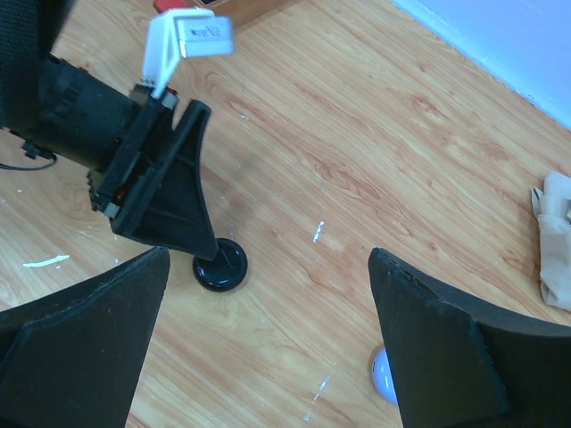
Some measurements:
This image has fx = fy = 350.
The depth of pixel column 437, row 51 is 53.3 centimetres.
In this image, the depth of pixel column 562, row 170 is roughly 49.4 centimetres.
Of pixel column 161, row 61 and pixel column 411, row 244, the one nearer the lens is pixel column 161, row 61.
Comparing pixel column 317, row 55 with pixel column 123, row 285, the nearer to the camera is pixel column 123, row 285.
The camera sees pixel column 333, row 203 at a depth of 38.1 centimetres.
